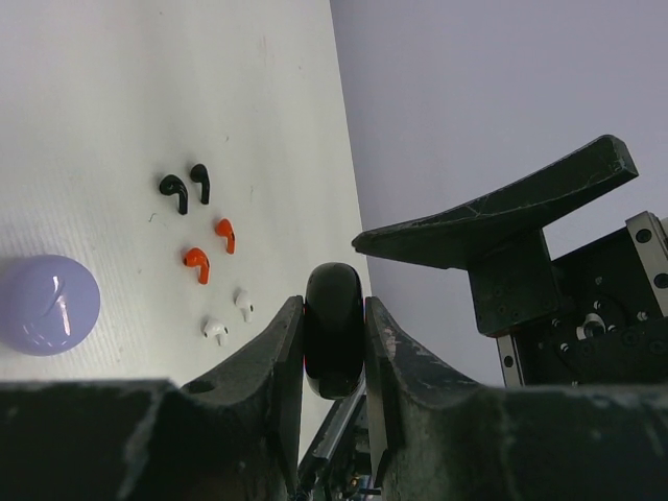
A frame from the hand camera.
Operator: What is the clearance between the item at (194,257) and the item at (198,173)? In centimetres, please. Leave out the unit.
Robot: 4.2
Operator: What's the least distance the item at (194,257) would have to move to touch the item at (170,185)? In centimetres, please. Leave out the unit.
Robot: 2.6
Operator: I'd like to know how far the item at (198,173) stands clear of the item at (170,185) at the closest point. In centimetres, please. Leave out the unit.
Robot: 2.2
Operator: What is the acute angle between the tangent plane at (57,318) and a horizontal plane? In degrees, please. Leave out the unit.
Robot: 2
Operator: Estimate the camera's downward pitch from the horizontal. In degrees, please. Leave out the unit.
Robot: 20
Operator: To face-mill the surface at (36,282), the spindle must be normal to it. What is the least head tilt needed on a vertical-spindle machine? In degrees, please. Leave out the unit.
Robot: 21
